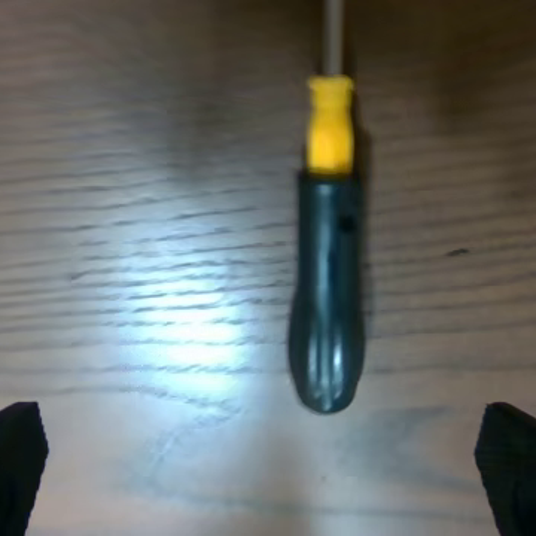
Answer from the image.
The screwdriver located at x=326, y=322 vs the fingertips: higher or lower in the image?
The screwdriver located at x=326, y=322 is higher in the image.
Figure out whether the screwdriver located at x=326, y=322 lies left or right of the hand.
Right, that's it.
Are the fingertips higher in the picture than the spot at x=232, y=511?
Yes.
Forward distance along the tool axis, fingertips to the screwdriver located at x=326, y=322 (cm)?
4.9 cm along the approach axis.
